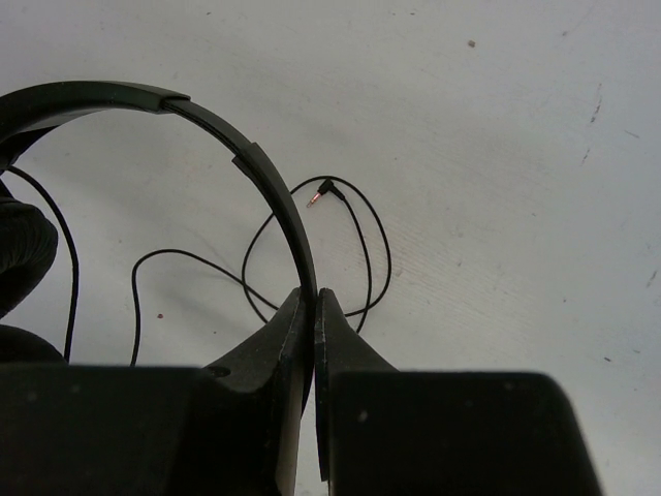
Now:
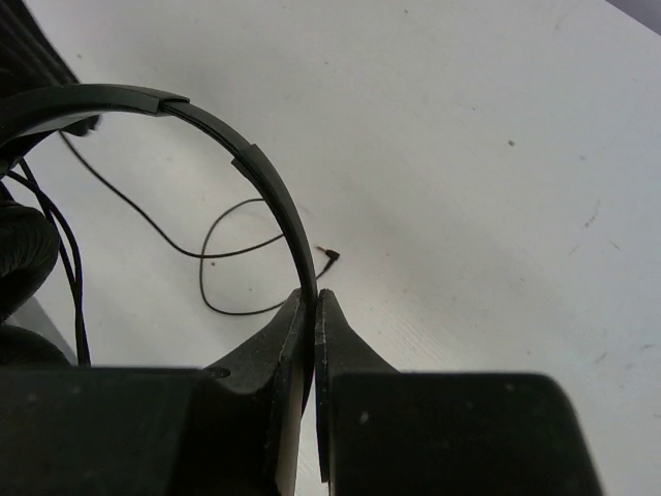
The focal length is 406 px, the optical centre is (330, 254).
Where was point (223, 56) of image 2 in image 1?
[75, 47]
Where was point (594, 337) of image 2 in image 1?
[638, 257]
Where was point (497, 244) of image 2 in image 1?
[491, 180]
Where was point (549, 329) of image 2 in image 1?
[582, 264]
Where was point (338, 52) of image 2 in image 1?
out of view
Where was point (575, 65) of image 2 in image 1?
out of view
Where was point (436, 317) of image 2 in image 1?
[444, 294]
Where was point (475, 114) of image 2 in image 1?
[416, 19]
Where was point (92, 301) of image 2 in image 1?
hidden
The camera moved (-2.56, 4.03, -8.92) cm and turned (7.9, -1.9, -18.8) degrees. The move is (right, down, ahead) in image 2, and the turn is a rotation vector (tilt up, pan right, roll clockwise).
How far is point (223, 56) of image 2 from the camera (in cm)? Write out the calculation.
In image 1: (75, 47)
Lens distortion: small
Without the rotation = (75, 47) rotated by (-7.9, 1.9, 18.8) degrees = (174, 54)
Shift in x = 174 - 223 = -49 px
Pixels from centre = 174 - 330 = -156 px
Depth = (focal length * move right - pixels from centre * move ahead) / shift = (406 * (-2.56) - (-156) * (-8.92)) / (-49) = (-1039.36 - 1391.52) / (-49) = -2430.88 / (-49) = 49.6 cm
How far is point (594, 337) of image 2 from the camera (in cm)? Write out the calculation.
In image 1: (638, 257)
Lens distortion: small
Without the rotation = (638, 257) rotated by (-7.9, 1.9, 18.8) degrees = (641, 421)
Shift in y = 421 - 337 = 84 px
Pixels from centre = 421 - 254 = 167 px
Depth = (focal length * move down - pixels from centre * move ahead) / shift = (406 * 4.03 - 167 * (-8.92)) / 84 = (1636.18 - (-1489.64)) / 84 = 3125.82 / 84 = 37.2 cm
